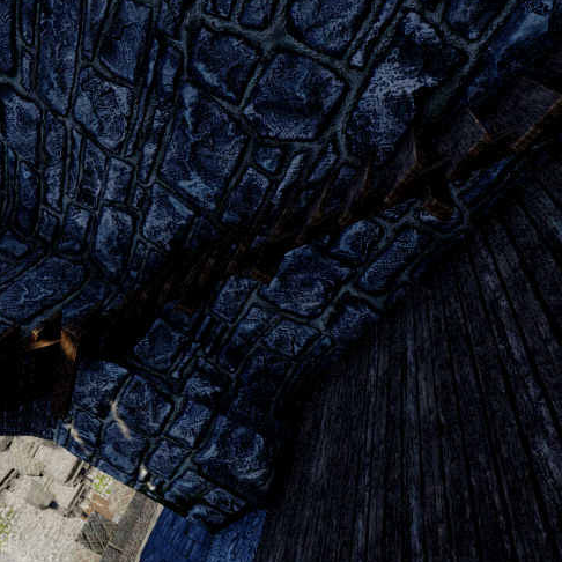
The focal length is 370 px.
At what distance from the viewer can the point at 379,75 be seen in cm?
318

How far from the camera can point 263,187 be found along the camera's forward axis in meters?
4.00

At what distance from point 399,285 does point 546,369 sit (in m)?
2.19

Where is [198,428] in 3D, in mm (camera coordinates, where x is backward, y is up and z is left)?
(-4336, -1751, 997)

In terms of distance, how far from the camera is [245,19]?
10.4 feet

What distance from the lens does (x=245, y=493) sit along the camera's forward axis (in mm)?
4429

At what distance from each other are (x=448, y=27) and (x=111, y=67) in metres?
3.09

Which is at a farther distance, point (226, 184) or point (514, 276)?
point (226, 184)

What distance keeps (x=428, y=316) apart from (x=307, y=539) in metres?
2.29

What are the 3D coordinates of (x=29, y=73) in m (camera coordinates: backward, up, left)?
(-3.89, 2.28, 2.78)

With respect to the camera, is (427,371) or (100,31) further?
(100,31)

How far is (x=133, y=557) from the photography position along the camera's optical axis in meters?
12.1

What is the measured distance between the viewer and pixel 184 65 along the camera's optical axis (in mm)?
3479

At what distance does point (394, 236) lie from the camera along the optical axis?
395 cm

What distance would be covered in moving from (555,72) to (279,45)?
7.02ft

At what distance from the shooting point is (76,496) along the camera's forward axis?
2917 cm

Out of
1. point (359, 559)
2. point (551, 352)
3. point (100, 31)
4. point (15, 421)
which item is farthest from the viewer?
point (15, 421)

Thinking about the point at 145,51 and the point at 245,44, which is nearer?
the point at 245,44

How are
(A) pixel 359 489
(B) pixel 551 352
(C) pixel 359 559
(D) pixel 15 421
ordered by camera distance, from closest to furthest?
1. (B) pixel 551 352
2. (C) pixel 359 559
3. (A) pixel 359 489
4. (D) pixel 15 421

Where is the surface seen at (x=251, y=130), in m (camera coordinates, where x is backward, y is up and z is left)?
(-3.68, 1.50, 0.31)

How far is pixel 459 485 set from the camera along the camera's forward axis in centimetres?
220

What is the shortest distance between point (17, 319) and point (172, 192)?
2.51 meters

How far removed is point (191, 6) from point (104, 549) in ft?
50.5
